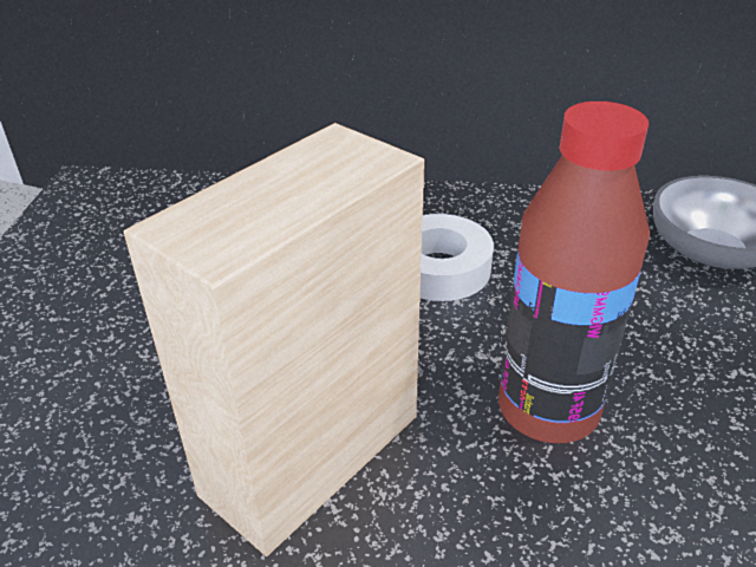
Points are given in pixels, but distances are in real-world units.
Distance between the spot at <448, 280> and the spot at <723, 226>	19.7 cm
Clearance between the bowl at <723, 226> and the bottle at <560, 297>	11.4 cm
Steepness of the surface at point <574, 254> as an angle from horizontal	70 deg
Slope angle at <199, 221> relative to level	0 deg
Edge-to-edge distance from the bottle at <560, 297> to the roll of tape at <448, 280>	6.4 cm
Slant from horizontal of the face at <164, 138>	90 deg
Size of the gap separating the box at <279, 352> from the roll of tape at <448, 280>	7.4 cm
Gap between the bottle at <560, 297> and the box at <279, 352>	4.2 cm
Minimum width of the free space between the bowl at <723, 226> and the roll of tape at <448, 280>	10.3 cm
